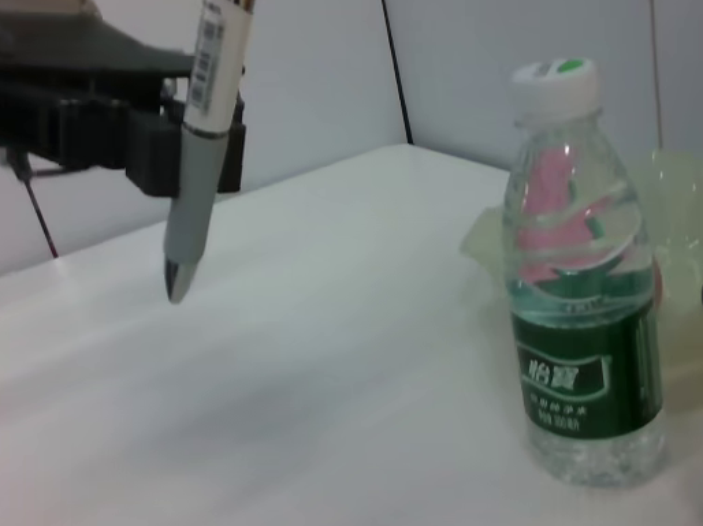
Question: Can u tell how long the upright bottle is
Round it. Tell me briefly.
Answer: It's about 18 centimeters long.

Question: will need to grip the upright bottle, how wide is it
Round it. Tell me briefly.
Answer: Somewhere near 6 centimeters.

Question: Give the 3D distance separating the upright bottle at (583, 295) and the pen at (208, 89). Round it. Tell me briefly.
Answer: Best guess: 16 centimeters.

